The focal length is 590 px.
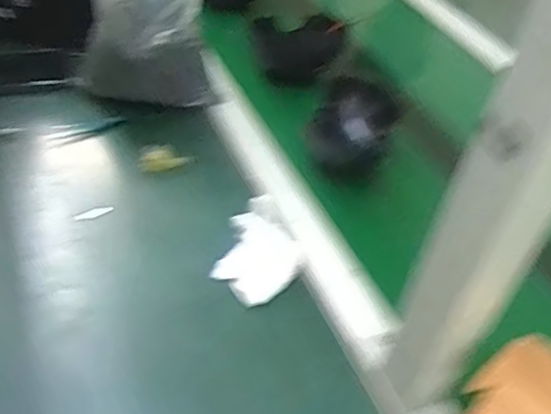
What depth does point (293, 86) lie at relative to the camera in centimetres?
79.1

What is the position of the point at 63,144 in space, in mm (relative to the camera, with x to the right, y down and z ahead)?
(-234, -69, 645)

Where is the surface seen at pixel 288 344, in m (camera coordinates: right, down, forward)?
(0.010, 0.112, 0.500)

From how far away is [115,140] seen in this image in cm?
65.2

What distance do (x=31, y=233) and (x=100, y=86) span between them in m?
0.227

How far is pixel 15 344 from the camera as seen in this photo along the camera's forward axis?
0.471 m

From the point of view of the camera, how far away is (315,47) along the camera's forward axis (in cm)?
77.4

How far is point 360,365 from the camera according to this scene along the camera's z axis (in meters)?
0.492

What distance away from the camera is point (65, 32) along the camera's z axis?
2.401ft

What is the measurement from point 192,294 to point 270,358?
0.287 ft

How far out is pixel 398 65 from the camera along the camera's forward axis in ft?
4.816

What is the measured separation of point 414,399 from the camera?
0.450 m

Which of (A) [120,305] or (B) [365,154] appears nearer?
(A) [120,305]

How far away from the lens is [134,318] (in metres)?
0.501

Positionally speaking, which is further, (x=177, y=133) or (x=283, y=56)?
(x=283, y=56)

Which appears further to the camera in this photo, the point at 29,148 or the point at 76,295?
the point at 29,148

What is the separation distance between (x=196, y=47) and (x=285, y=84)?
16.8 cm

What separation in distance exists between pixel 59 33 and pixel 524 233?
62.0 cm

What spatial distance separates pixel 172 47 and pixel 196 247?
23.7 centimetres

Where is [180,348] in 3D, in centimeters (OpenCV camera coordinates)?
(-7.7, 11.4, 48.9)

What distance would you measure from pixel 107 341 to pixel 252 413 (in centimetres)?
12.9

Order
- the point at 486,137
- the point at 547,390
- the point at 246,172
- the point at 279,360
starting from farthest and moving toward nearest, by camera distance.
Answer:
the point at 246,172 > the point at 279,360 > the point at 547,390 > the point at 486,137

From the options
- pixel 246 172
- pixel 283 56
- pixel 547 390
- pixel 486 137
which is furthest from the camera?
pixel 283 56
